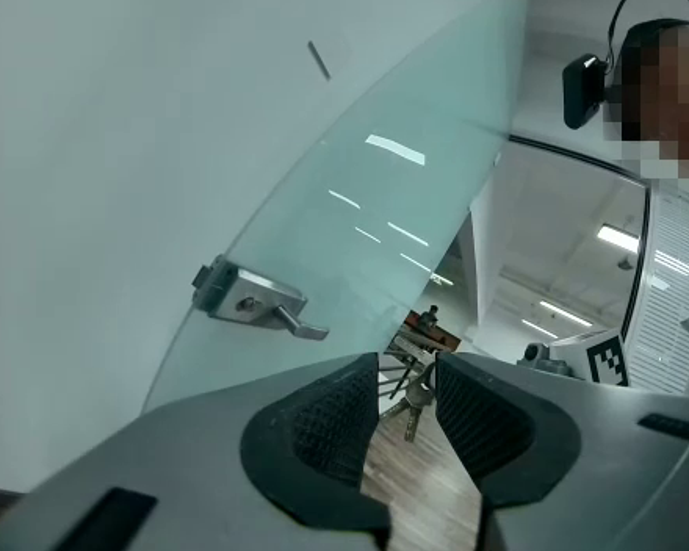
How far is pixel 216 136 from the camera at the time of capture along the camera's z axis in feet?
1.077

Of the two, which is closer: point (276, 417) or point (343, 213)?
point (276, 417)

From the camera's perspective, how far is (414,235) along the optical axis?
2.339 feet

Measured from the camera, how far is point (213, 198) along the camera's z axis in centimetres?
37.8

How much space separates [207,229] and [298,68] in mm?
323

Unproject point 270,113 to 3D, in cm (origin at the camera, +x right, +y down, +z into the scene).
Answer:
(-14.2, -27.2, 35.9)

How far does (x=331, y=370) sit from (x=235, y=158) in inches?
15.92

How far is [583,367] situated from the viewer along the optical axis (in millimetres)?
139

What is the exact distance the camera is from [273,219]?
0.311 meters

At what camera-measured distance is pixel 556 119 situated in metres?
0.806

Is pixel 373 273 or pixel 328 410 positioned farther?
pixel 373 273

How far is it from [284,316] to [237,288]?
0.322 ft

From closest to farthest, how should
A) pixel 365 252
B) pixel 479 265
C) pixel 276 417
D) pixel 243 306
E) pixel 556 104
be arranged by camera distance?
pixel 276 417 < pixel 243 306 < pixel 365 252 < pixel 556 104 < pixel 479 265

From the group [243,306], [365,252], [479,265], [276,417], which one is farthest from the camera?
[479,265]

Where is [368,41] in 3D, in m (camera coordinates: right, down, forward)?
(0.022, -0.496, 0.365)

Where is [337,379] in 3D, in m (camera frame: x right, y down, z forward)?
(-0.003, 0.035, 0.078)

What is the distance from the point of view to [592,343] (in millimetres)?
137

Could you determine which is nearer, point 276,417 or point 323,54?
point 276,417

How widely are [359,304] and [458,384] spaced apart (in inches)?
22.89

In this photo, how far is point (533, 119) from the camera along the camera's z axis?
88.2 cm

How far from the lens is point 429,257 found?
0.941m

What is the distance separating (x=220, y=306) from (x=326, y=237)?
0.199m

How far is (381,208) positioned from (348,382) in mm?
461
